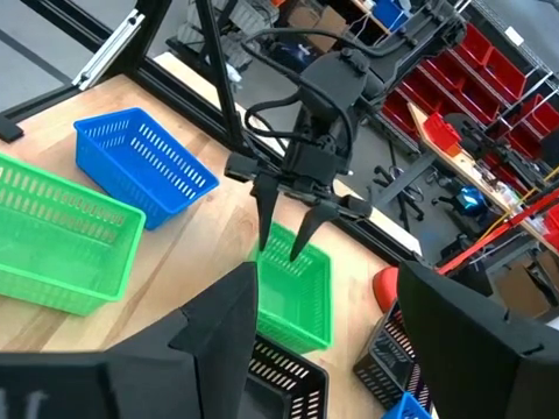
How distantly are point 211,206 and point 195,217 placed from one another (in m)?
0.041

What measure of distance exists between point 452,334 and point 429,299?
0.011 metres

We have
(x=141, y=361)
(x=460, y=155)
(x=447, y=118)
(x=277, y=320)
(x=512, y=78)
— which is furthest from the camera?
(x=512, y=78)

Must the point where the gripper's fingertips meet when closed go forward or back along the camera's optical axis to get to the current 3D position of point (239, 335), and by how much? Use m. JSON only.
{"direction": "back", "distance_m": 0.028}

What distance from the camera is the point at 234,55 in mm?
2809

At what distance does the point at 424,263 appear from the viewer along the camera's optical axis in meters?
0.814

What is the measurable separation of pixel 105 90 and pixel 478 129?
3105 millimetres

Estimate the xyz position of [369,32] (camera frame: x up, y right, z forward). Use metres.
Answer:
(1.675, 0.852, 3.514)

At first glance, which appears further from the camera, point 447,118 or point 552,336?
point 447,118

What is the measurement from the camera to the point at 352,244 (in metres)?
0.722

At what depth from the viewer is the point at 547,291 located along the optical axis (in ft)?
10.118

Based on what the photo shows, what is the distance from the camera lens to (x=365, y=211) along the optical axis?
449 millimetres

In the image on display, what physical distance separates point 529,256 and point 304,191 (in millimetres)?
3684

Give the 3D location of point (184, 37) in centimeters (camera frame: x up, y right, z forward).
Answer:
(114.1, -62.9, 251.5)

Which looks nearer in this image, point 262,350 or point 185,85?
point 262,350

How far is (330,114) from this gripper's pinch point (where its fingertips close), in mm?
313

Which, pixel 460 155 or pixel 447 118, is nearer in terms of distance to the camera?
pixel 460 155

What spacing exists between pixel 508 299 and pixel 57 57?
12.303 ft

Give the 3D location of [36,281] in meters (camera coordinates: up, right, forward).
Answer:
(-0.055, -0.186, 0.292)

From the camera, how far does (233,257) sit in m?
0.512

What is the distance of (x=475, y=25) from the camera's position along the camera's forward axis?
3.631 meters

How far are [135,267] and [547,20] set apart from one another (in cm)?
496.9

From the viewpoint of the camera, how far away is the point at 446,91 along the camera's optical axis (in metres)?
3.564

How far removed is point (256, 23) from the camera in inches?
98.62

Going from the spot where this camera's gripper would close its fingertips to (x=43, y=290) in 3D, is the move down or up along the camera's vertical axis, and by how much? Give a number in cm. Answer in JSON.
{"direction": "down", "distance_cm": 4.6}

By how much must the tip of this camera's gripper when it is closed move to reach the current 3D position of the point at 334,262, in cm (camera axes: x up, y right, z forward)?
(-7.2, 8.1, 53.7)

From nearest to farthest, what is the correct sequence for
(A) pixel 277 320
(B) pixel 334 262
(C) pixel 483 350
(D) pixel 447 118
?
1. (C) pixel 483 350
2. (A) pixel 277 320
3. (B) pixel 334 262
4. (D) pixel 447 118
